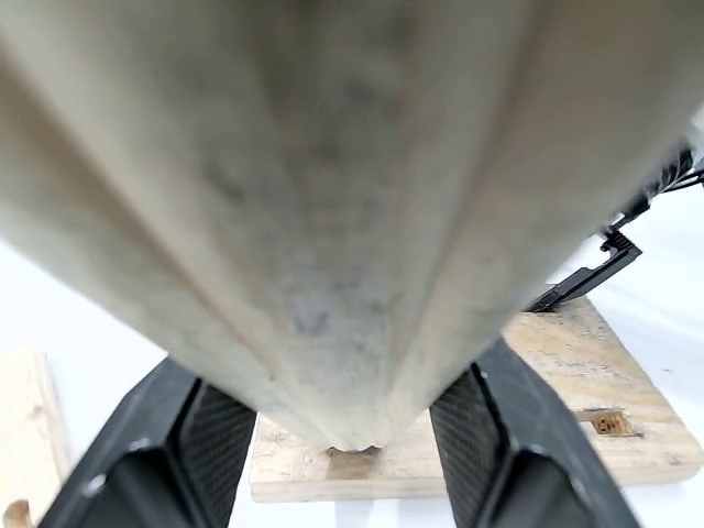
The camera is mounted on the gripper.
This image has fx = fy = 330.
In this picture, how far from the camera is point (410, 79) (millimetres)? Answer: 27
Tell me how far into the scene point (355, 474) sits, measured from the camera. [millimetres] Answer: 125
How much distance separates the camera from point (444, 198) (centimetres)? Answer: 3.4
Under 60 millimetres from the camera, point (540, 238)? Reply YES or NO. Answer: YES.
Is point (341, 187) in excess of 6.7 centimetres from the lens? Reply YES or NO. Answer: NO.
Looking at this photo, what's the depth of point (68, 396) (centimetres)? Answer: 18.6
